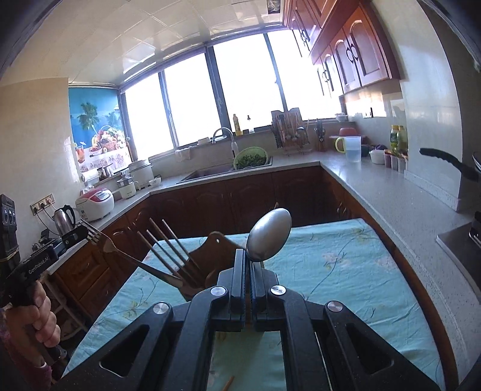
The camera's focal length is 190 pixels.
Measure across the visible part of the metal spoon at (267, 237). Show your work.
Actual span ≈ 3.7 cm
Edge pixels: (251, 259), (287, 210)
Span in the image = sqrt((287 - 251)^2 + (259 - 210)^2) = 61 px
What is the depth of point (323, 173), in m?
1.169
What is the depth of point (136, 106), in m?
1.809
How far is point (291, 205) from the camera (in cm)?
135.7
